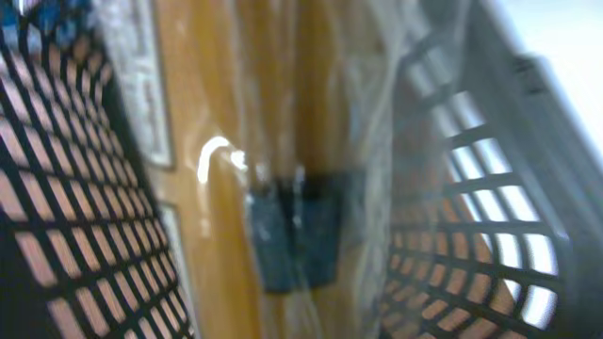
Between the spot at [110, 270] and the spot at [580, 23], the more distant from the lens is the spot at [580, 23].
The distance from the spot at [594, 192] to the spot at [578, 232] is 3 cm.
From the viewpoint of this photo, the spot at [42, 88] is 22 cm away.
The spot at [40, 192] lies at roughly 18 cm from the camera.
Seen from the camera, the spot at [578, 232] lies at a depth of 19 cm.
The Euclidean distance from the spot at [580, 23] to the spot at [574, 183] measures 17 cm.
